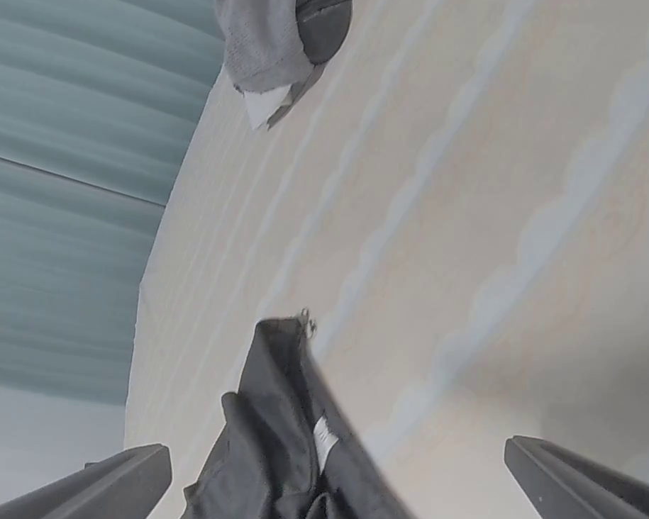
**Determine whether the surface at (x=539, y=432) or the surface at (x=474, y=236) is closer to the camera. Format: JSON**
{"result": "surface at (x=539, y=432)"}

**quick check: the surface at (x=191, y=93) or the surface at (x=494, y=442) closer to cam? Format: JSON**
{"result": "surface at (x=494, y=442)"}

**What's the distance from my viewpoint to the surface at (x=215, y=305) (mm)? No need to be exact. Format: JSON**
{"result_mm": 414}

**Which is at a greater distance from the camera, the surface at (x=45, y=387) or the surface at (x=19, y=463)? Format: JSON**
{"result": "surface at (x=45, y=387)"}

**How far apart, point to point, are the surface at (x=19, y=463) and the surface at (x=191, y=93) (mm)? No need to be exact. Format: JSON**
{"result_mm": 2356}

